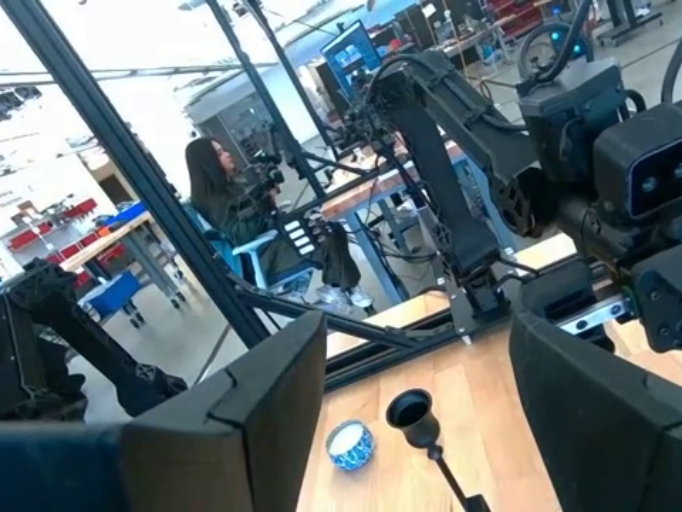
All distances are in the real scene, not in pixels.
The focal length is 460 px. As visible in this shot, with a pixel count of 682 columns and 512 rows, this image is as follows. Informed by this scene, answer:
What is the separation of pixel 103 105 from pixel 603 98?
2.056ft

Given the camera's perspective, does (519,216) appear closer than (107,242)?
Yes

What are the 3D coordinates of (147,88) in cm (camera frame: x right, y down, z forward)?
(-186.8, -162.1, 461.7)

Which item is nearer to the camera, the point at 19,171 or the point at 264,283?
the point at 264,283

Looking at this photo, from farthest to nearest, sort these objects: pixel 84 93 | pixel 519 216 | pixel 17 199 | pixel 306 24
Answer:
pixel 17 199 → pixel 306 24 → pixel 84 93 → pixel 519 216

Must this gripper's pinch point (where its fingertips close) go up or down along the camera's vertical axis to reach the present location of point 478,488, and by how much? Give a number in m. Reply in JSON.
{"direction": "down", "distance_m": 0.231}

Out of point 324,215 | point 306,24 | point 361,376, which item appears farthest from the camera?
point 306,24

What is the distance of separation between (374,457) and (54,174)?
509.2cm

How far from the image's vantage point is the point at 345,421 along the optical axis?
25.39 inches

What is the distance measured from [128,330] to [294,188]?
3.54 metres

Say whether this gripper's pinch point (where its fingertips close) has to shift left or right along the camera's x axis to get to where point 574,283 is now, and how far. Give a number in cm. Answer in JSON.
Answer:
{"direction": "right", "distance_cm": 11.5}

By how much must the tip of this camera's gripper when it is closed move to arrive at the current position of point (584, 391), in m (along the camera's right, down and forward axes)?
(0.020, 0.004, -0.036)

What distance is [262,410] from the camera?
65 millimetres

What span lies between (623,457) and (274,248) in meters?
2.33

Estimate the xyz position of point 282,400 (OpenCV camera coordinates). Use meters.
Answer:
(-0.009, 0.023, 0.074)

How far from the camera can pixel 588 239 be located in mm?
276

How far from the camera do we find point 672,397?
6.2cm

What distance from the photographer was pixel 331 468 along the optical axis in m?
0.63

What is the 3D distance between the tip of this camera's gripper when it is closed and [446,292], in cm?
73.4

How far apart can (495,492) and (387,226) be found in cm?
307.2

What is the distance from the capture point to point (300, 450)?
0.283 feet

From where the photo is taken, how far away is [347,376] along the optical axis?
779 mm

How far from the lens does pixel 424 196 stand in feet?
2.11

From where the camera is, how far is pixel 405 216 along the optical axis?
3405mm

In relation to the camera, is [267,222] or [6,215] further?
[6,215]

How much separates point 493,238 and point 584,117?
38.3cm

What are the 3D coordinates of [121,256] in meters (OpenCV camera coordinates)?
(-2.162, 0.006, 4.759)
